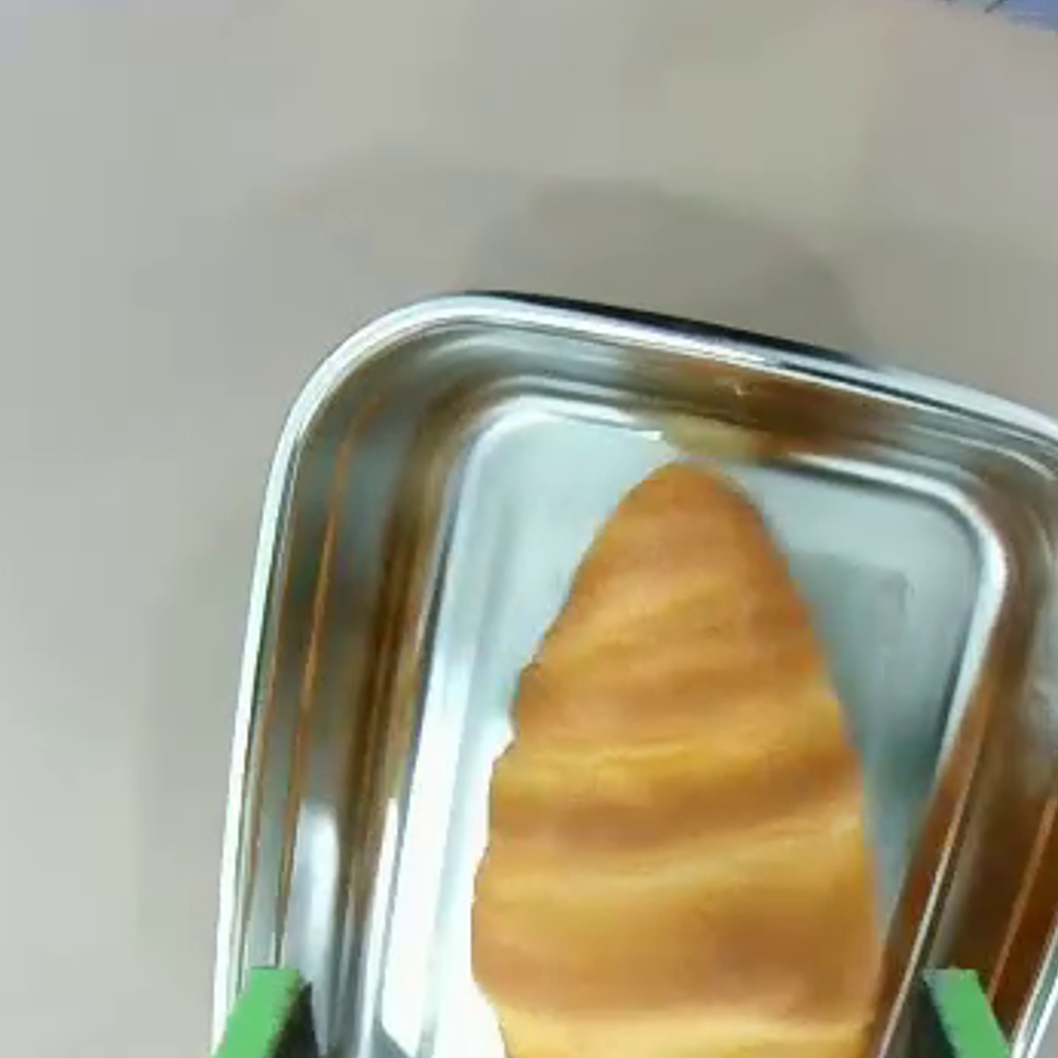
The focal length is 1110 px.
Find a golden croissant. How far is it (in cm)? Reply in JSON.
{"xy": [680, 897], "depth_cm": 16.4}
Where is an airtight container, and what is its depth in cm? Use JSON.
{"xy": [298, 530], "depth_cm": 15.5}
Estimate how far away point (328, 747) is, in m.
0.184
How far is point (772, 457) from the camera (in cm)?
19.1
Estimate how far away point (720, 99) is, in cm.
18.1
